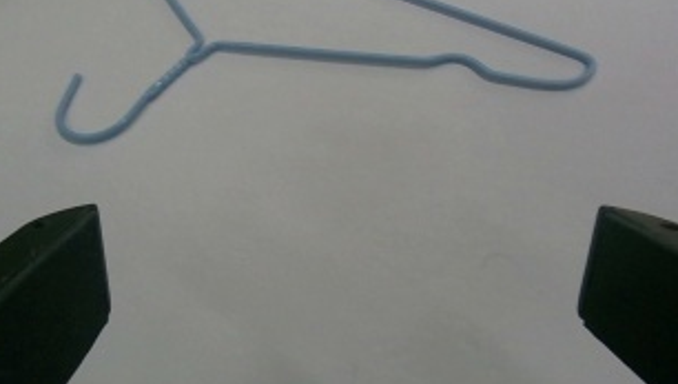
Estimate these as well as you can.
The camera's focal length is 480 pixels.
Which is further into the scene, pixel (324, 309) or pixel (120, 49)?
pixel (120, 49)
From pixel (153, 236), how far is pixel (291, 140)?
about 8.5 cm
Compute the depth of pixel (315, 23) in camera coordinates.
about 30.6 cm
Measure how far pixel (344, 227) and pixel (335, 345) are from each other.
about 5.5 cm
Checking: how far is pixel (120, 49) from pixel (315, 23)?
about 12.6 cm
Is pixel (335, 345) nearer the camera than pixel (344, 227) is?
yep
